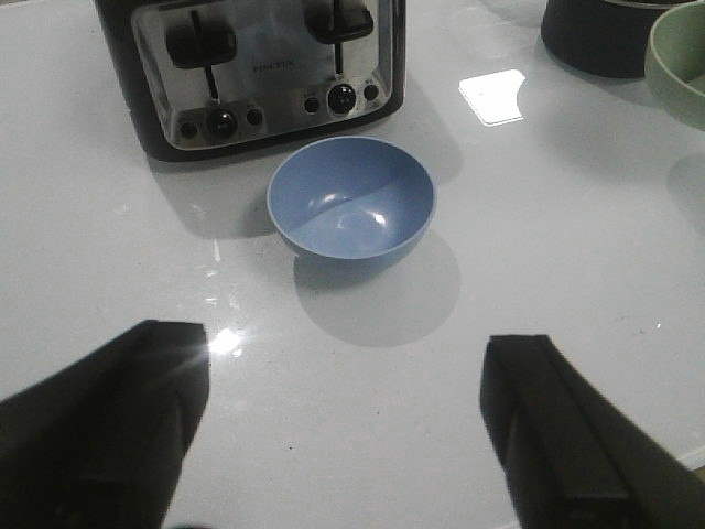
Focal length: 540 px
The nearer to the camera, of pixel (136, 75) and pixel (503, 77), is pixel (136, 75).
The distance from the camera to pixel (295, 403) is 379 mm.
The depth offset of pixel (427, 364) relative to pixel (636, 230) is -76 mm.
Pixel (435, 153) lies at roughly 543 mm from the camera.
